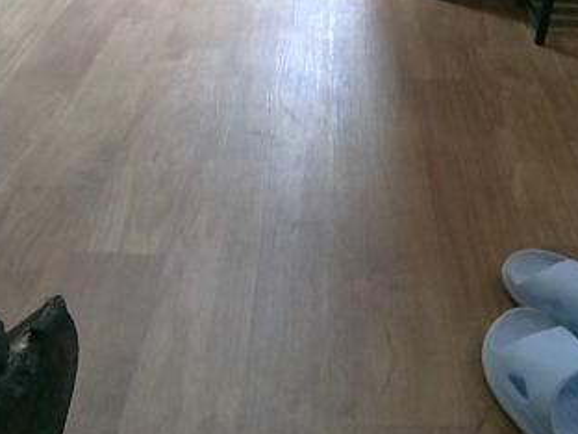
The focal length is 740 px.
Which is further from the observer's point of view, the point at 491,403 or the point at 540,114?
the point at 540,114

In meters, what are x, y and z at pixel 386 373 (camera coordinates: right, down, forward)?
(0.098, 0.157, 0.755)

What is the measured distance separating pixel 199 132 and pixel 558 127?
55.1 centimetres

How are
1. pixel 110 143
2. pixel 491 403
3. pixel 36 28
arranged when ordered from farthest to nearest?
pixel 36 28, pixel 110 143, pixel 491 403

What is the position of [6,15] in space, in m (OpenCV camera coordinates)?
(-0.556, -0.396, 1.440)

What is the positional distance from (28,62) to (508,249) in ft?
2.859

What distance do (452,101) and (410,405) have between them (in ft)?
2.006

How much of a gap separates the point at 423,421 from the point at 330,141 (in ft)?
1.600

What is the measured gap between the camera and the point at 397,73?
4.149ft

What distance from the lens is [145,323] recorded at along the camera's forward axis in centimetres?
80.2

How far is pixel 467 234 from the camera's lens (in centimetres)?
92.0

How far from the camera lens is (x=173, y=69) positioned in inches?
49.90

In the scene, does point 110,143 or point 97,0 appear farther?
point 97,0

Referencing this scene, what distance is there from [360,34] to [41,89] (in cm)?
58.6

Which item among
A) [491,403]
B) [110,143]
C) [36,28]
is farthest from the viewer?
[36,28]

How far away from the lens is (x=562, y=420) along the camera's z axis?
673mm

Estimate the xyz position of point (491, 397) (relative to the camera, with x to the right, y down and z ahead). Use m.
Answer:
(0.199, 0.176, 0.732)

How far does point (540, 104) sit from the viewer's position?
1.181 m

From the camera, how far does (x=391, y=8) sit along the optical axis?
1482 millimetres

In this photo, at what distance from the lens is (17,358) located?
0.086m

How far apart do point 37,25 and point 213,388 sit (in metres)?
0.950

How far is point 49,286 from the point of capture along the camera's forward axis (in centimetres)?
84.2

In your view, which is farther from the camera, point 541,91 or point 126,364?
point 541,91
